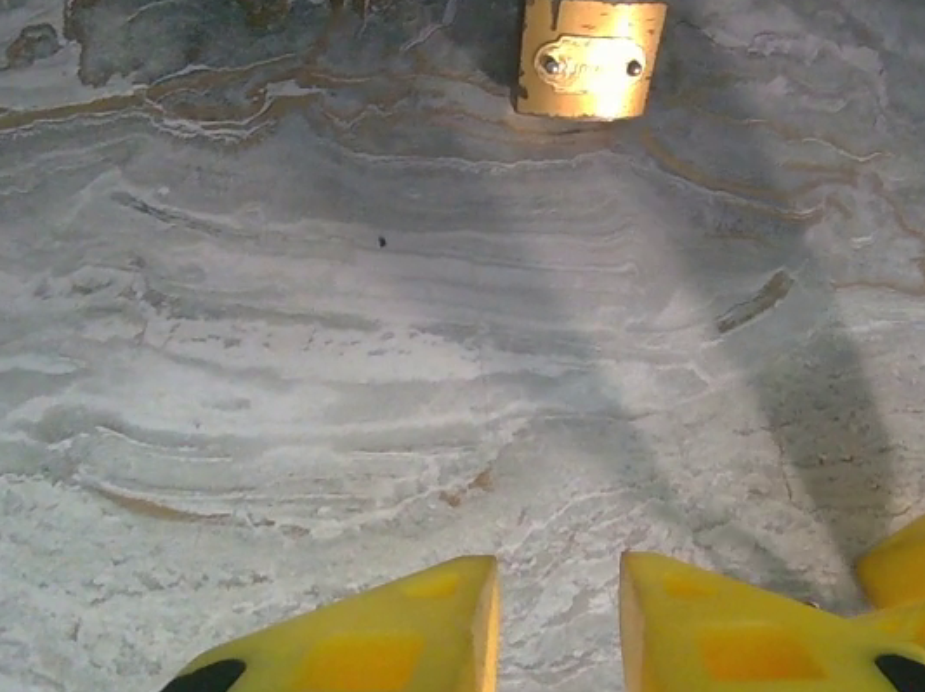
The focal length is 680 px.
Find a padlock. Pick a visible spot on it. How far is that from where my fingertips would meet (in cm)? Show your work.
Where the fingertips would meet: pixel (556, 591), depth ≈ 9.3 cm
Padlock: pixel (585, 52), depth ≈ 13.7 cm
Forward = object depth − fingertip depth = 13.7 − 9.3 = 4.4 cm
Right of the fingertips ≈ 0.7 cm
Down from the fingertips ≈ -9.2 cm
Total distance = √(forward² + right² + down²) = √(4.4² + 0.7² + (-9.2)²) = 10.2 cm
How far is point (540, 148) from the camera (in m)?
0.154
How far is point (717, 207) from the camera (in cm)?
16.4
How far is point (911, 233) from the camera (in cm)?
17.9
